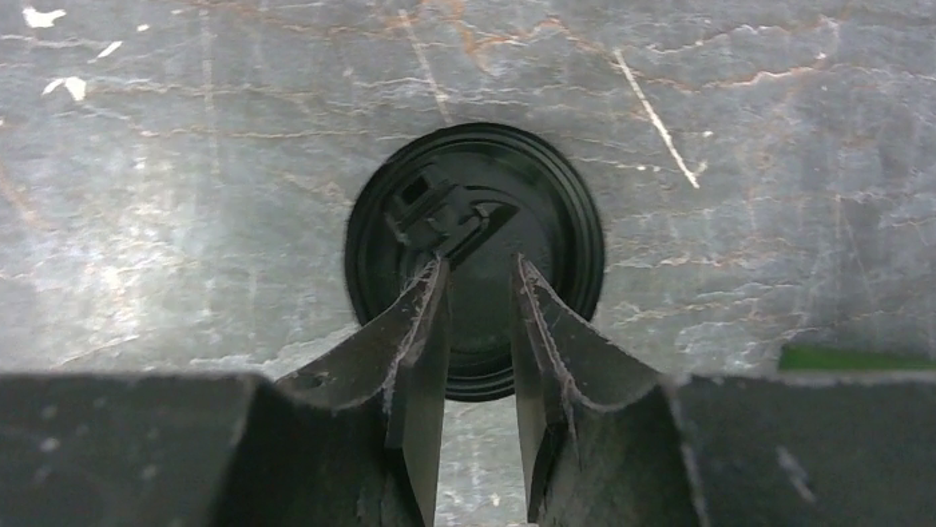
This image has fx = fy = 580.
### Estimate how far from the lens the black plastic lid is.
approximately 7.9 in

